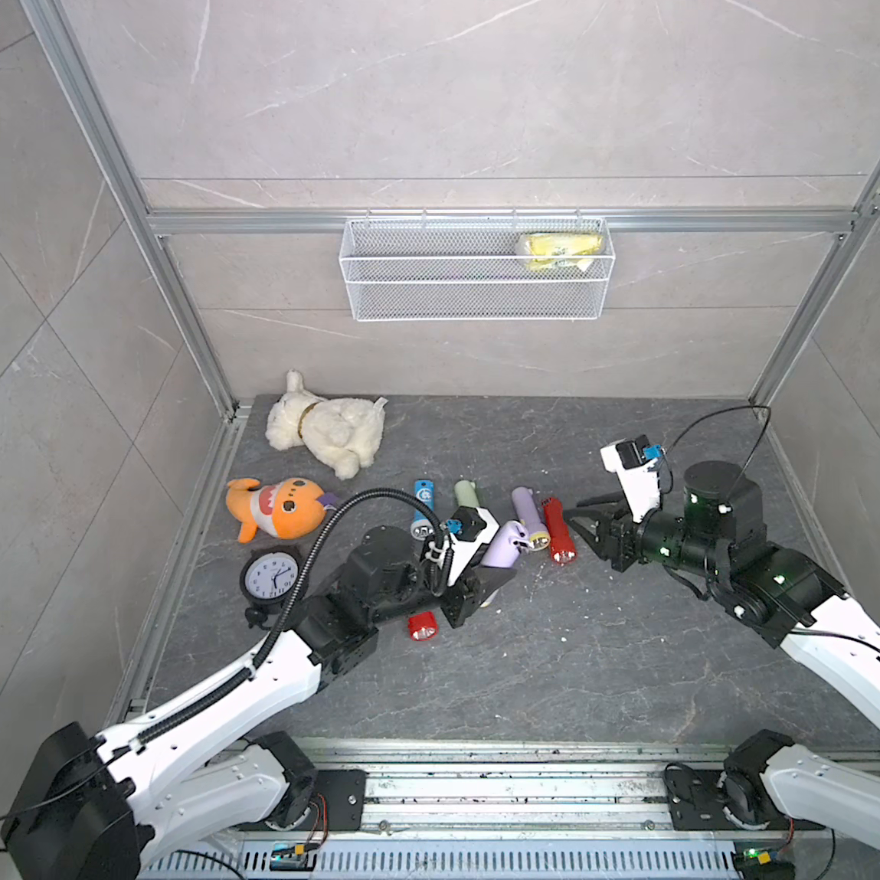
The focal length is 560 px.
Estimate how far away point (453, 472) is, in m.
1.11
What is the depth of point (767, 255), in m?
1.00
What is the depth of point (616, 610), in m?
0.93
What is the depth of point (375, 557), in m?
0.56
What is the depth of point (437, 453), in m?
1.14
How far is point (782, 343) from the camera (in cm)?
114.4
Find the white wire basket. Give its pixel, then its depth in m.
(516, 267), 0.915 m
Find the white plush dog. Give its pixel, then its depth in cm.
(345, 435), 103.7 cm
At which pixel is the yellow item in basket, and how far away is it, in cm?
(541, 252), 87.1 cm
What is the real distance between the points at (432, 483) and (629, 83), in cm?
71.3
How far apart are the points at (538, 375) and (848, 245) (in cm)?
59.1
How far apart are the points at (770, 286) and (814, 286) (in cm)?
7.7
